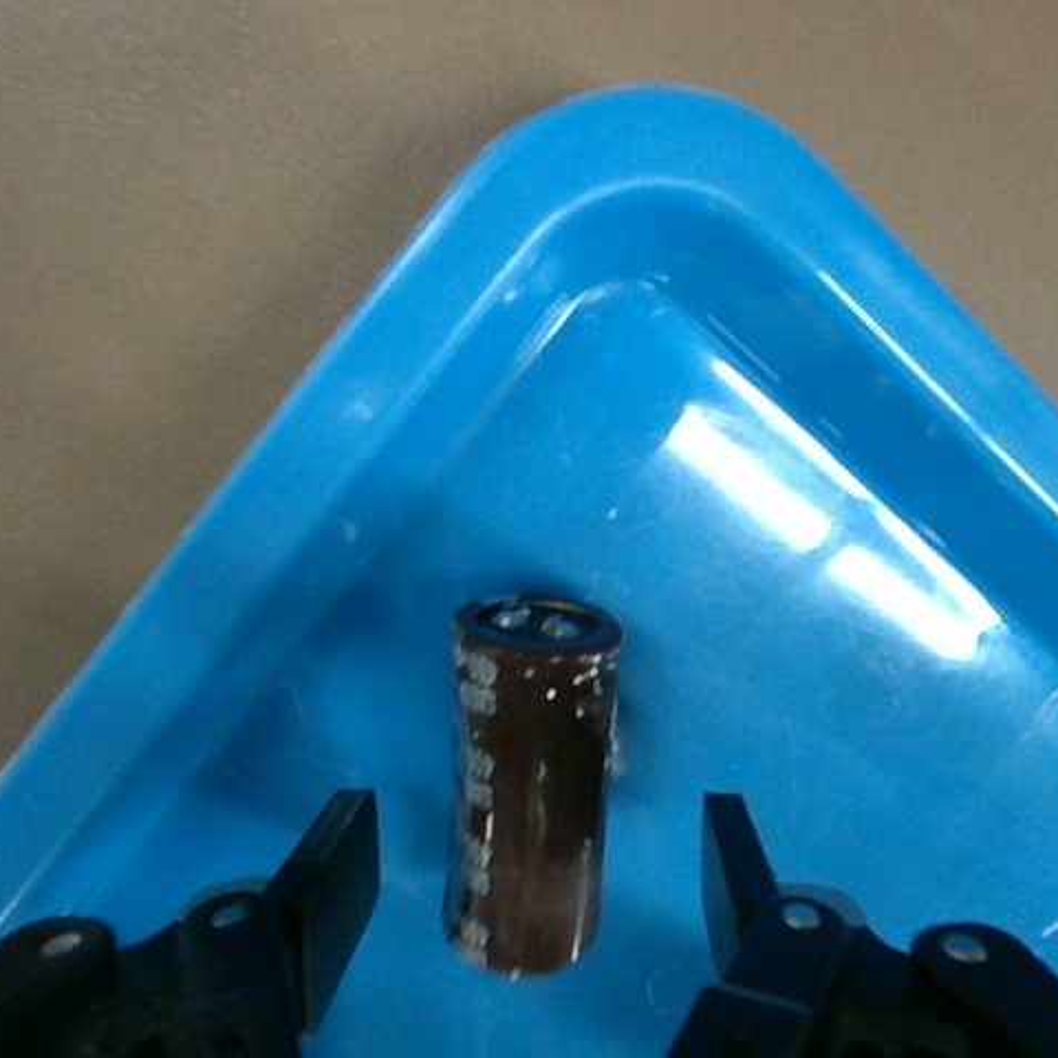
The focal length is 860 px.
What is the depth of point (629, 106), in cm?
11.5
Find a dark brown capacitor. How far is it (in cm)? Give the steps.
Position in the image: (532, 776)
Edges: (525, 978), (538, 594)
Apparent span = sqrt((538 - 525)**2 + (978 - 594)**2) = 384 px
Actual span ~ 6.5 cm
Depth = focal length * actual span / apparent span = 860 * 6.5 / 384 = 14.6 cm
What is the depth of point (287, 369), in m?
0.147
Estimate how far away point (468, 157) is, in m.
0.143
